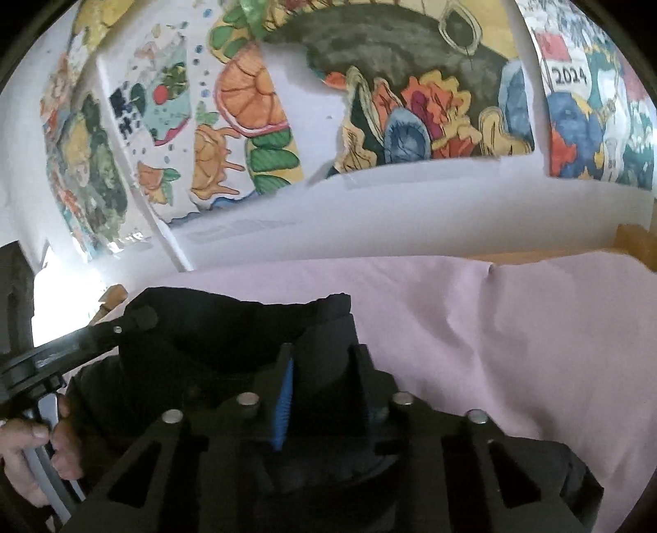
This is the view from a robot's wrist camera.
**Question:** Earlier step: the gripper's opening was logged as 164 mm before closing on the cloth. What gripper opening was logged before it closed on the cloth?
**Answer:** 164 mm

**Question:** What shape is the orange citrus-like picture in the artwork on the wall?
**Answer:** Round

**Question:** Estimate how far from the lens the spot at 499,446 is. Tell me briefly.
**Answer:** Its depth is about 5.1 cm.

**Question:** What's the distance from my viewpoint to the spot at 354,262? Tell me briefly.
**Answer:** Close to 25.1 cm.

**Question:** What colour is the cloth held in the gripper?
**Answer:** Black

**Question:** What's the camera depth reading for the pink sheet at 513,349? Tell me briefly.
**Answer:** 14.4 cm, roughly.

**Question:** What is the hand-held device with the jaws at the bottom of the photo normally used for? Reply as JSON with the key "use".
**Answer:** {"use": "gripping and picking up objects"}

